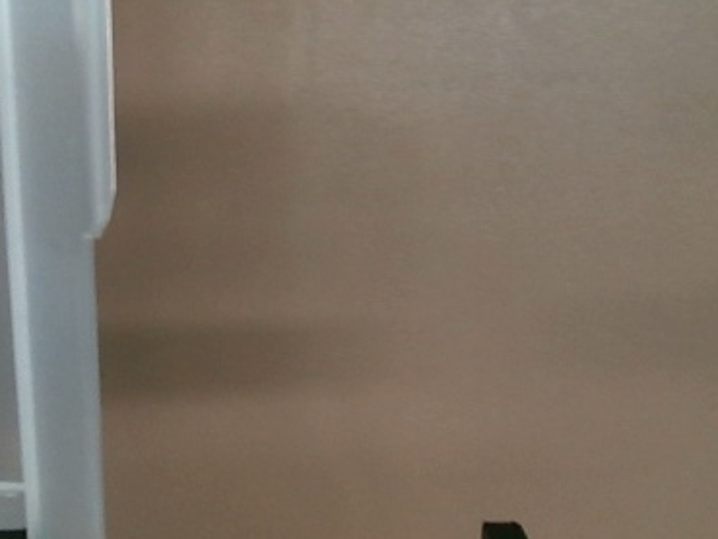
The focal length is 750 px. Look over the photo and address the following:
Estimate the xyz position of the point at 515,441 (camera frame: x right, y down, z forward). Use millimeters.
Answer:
(68, 76, 337)

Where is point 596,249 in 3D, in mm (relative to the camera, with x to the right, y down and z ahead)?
(98, -9, 318)

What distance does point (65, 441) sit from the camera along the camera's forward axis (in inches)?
5.86

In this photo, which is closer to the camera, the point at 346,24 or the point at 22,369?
the point at 22,369

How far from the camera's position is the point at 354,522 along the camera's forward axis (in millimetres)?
341

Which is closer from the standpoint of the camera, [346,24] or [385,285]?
[346,24]

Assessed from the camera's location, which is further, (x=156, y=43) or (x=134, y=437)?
(x=134, y=437)

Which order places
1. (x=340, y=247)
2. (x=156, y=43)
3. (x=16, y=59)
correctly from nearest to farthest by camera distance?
(x=16, y=59)
(x=156, y=43)
(x=340, y=247)

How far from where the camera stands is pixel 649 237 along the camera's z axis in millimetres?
318

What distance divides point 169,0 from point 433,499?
0.785 ft

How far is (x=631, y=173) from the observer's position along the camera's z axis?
1.019 ft

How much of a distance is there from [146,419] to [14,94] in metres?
0.210

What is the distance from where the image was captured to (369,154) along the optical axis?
301 mm

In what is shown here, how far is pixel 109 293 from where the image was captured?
307mm

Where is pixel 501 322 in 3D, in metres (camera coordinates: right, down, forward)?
(0.060, 0.022, 0.323)

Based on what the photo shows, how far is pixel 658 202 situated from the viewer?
1.032 ft

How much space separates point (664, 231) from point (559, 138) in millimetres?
60

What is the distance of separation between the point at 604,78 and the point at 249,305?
16.9cm

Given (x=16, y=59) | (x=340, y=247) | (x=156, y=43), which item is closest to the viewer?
(x=16, y=59)

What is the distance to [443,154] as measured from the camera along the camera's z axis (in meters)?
0.303

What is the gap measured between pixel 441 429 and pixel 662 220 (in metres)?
0.128

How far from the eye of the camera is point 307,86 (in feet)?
0.959

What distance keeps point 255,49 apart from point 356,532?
216 mm
